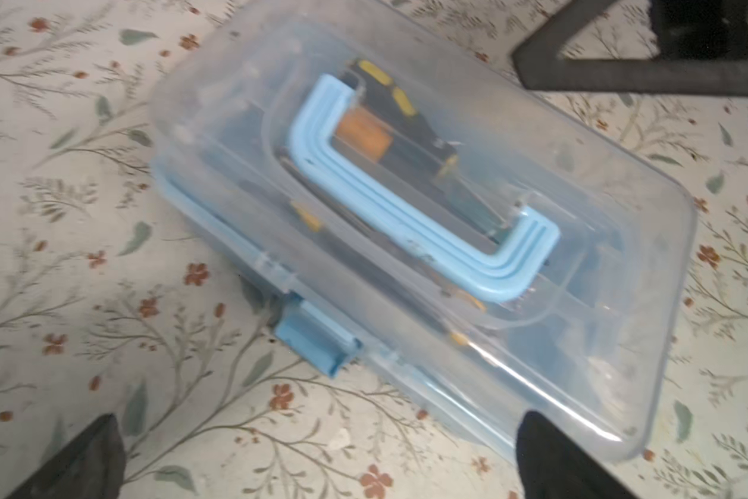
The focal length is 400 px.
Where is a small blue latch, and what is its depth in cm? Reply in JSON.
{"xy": [296, 333], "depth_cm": 25.8}
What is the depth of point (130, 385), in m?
0.248
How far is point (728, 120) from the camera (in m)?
0.402
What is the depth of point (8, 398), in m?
0.238
